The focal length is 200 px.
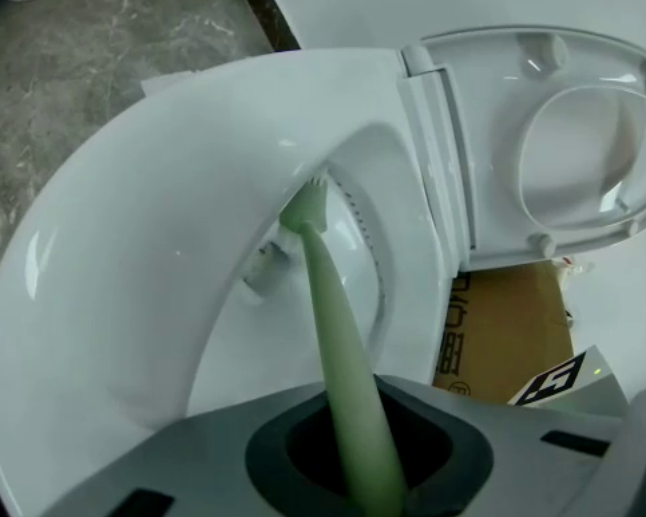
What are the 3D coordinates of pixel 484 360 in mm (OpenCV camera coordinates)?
(252, 164, 231)

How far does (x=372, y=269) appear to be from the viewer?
36.2 centimetres

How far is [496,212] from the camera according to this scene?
25.4 centimetres

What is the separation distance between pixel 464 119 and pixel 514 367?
1.226 ft

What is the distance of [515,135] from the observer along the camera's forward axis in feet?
0.533

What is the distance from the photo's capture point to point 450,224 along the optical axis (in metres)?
0.265

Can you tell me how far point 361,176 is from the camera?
239 millimetres

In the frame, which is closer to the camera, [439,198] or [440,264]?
[439,198]

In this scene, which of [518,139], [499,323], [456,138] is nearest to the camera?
[518,139]

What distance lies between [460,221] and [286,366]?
356mm

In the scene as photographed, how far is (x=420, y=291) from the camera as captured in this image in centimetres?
28.6

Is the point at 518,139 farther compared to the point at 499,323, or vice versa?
the point at 499,323

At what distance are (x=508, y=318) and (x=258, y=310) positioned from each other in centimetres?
44.7

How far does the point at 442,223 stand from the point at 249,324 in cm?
32.9

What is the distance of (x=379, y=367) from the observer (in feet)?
0.824

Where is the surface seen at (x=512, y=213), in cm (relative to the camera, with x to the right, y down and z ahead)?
(30.3, -8.1, 23.7)

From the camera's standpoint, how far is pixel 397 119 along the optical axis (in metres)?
0.165
